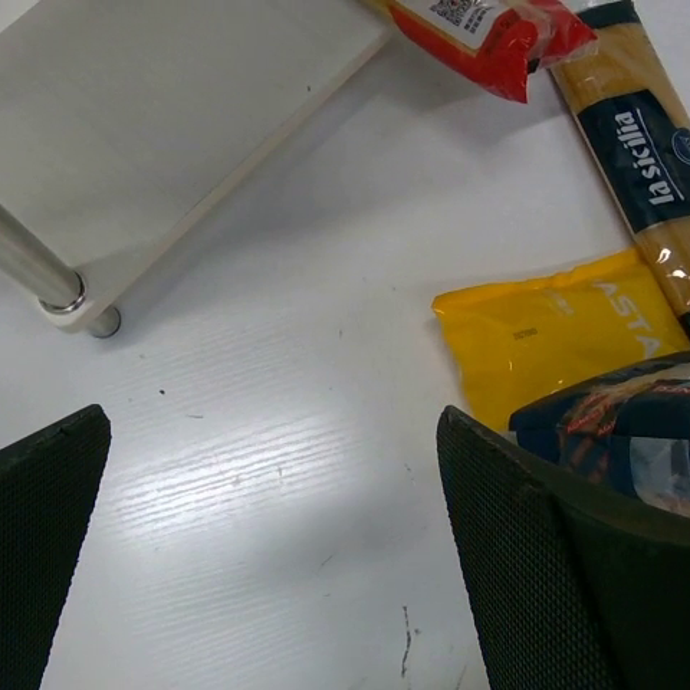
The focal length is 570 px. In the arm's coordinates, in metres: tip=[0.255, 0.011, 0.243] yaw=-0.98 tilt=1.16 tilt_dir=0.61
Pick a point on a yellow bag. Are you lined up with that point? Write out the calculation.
Yellow bag: at (529, 338)
Where the gripper would land if lowered straight down: (297, 473)
Error right in the picture ≈ 0.141 m
Error up in the picture ≈ 0.077 m
Picture right, in the arm's axes = (cos(yaw), sin(yaw)) = (cos(-0.98), sin(-0.98)) = (0.557, -0.830)
Picture up, in the arm's axes = (-sin(yaw), cos(yaw)) = (0.830, 0.557)
Move = error right × picture right + error up × picture up = 0.141 × (0.557, -0.830) + 0.077 × (0.830, 0.557) = (0.142, -0.074) m
Goal = tip + move = (0.255, 0.011) + (0.142, -0.074) = (0.397, -0.063) m
Length of the move = √(0.142² + (-0.074)²) = 0.160 m
Lined up (within 0.02 m)? 0.160 ≥ 0.02, so no
